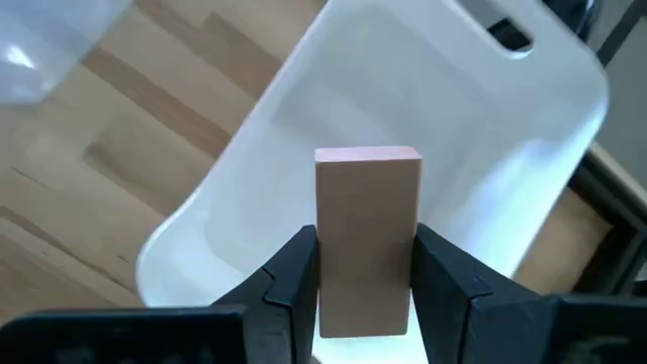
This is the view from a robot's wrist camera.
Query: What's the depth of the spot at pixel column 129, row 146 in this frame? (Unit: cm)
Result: 18.9
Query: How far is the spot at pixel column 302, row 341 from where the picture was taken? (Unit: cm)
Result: 8.0
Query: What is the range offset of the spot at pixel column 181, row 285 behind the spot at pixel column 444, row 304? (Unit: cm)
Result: 12.0
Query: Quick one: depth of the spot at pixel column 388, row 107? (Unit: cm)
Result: 21.6
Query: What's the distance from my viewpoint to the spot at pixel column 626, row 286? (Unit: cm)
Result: 24.7
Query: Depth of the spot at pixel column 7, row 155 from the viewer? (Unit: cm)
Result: 17.6
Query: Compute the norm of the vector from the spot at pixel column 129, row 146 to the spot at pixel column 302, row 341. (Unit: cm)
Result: 16.5
